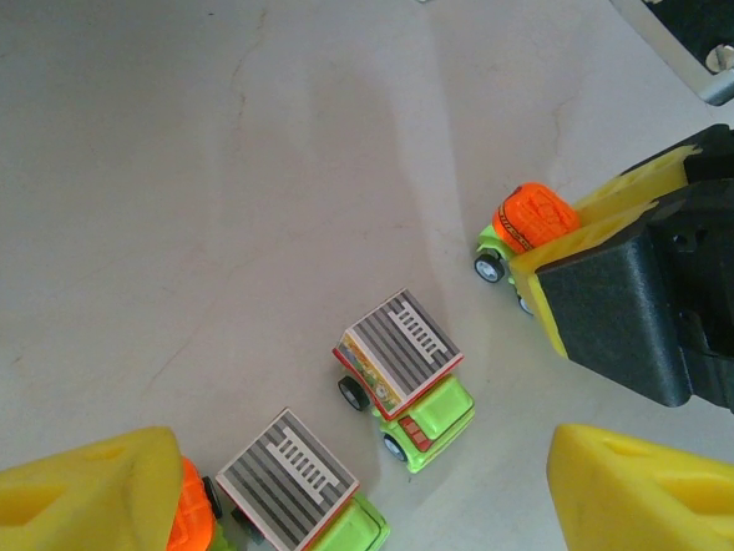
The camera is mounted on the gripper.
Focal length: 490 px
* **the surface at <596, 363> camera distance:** 0.161 m
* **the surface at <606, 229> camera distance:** 0.150 m
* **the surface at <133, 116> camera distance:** 0.214 m
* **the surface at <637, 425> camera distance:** 0.192 m
